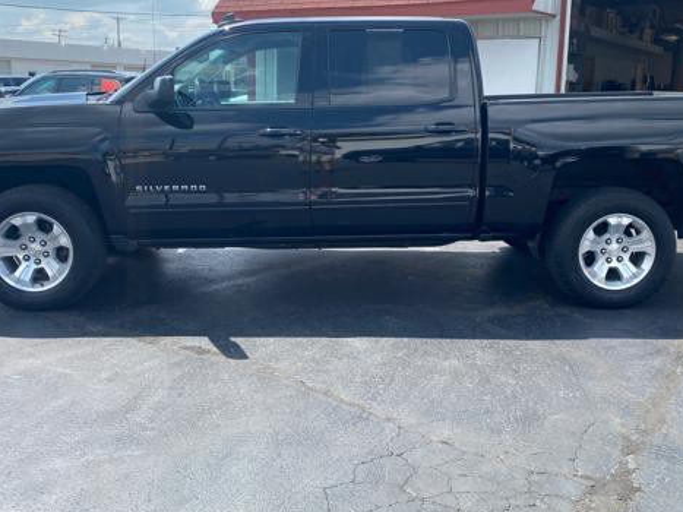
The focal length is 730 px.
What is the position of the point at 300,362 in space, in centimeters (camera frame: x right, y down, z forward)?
(-26, 66, 465)

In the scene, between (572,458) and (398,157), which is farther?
(398,157)

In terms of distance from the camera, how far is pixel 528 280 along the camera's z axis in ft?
21.5

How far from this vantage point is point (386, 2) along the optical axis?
11.6m

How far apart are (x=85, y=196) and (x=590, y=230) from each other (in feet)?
12.5

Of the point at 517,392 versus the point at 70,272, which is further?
the point at 70,272

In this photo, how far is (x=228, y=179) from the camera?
17.4ft

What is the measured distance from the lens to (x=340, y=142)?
17.4 ft

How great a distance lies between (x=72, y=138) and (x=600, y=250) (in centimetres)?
401

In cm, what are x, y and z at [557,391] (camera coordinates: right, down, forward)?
(124, 78, 425)

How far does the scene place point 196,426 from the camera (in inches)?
150

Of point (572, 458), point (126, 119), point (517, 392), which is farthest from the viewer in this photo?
point (126, 119)

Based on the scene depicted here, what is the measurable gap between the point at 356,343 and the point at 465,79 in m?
2.10

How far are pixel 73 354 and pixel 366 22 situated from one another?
123 inches

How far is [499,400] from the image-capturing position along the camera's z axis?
4126 millimetres

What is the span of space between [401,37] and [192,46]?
5.07 ft

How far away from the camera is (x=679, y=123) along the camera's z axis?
5.42 m

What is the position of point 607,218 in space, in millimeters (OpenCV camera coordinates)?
(2020, -284, 5545)

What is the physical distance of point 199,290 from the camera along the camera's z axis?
20.2 ft

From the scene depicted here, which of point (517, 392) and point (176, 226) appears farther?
point (176, 226)

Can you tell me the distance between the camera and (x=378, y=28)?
5.43 metres

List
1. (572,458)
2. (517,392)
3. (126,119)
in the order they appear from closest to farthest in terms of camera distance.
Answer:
(572,458) → (517,392) → (126,119)

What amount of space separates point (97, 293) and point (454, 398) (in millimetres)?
3311
